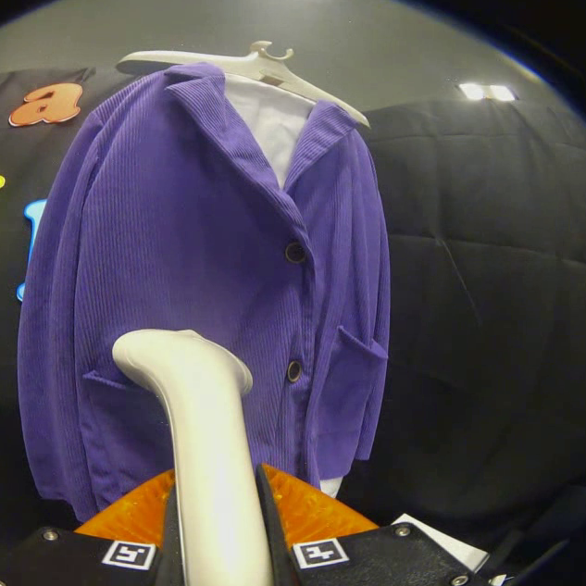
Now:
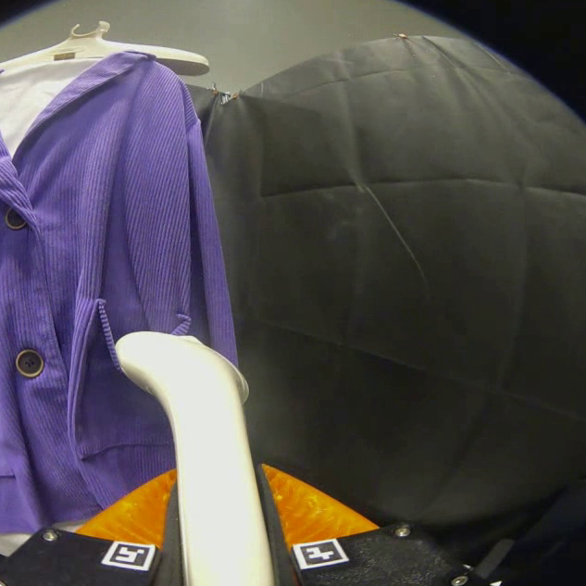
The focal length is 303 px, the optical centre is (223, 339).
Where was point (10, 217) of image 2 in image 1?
[291, 250]
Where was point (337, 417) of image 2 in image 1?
[394, 425]
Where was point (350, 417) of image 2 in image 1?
[405, 424]
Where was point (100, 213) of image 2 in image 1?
[345, 264]
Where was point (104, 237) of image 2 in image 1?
[346, 283]
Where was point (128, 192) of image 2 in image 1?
[356, 250]
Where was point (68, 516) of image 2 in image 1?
hidden
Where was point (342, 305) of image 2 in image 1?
[411, 335]
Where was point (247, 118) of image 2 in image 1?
hidden
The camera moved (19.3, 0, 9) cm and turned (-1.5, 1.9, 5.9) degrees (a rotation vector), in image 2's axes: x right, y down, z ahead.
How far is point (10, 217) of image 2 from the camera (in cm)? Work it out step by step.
Match in image 1: (291, 250)
Lens distortion: too large to triangulate
Estimated depth ≈ 15.9 cm
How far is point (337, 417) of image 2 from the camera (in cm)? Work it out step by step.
Match in image 1: (394, 425)
Lens distortion: too large to triangulate
Estimated depth ≈ 57.3 cm
